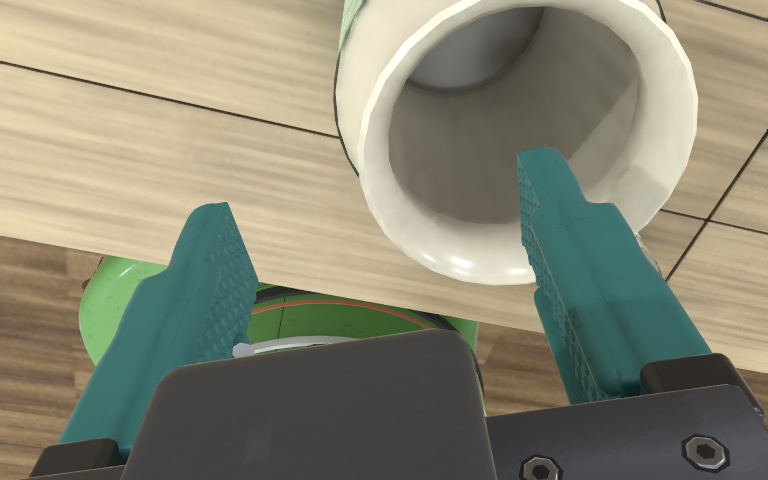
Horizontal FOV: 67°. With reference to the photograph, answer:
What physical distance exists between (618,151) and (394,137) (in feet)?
0.32

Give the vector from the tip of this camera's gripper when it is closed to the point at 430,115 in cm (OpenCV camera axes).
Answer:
(2.6, -6.2, 15.8)

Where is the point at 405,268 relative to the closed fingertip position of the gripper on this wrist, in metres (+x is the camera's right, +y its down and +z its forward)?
(0.017, 0.026, 0.274)

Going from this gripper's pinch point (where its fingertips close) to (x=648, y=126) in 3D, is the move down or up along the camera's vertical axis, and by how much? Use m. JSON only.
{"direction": "up", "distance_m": 0.028}

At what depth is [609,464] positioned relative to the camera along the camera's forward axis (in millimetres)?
65

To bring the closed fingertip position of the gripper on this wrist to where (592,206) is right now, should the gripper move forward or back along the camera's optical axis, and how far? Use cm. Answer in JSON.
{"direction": "back", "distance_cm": 3.8}

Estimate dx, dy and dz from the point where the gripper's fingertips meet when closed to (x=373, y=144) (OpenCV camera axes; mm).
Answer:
(-2, -22, 8)

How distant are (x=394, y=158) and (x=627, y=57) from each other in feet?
0.32

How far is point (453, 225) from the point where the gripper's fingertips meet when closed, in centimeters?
5.4

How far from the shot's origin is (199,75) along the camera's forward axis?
1.133ft

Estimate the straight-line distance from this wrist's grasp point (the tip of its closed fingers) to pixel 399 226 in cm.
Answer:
2.6

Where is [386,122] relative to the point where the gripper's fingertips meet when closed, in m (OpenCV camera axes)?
(0.002, -0.028, 0.010)

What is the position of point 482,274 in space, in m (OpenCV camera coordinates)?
(0.032, 0.011, 0.193)

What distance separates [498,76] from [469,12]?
0.677 ft

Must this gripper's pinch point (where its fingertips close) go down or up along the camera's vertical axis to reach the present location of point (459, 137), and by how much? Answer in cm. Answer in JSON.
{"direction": "up", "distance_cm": 4.7}

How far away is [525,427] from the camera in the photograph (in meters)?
0.07

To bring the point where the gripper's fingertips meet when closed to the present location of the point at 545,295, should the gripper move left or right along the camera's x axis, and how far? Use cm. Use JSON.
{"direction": "right", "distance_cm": 3.9}

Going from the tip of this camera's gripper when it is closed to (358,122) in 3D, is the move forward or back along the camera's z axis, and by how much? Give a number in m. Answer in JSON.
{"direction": "forward", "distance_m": 0.035}

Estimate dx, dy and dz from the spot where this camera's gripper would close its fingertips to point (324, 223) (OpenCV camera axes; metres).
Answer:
(-0.040, -0.006, 0.249)

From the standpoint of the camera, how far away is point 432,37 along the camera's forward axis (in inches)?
5.85
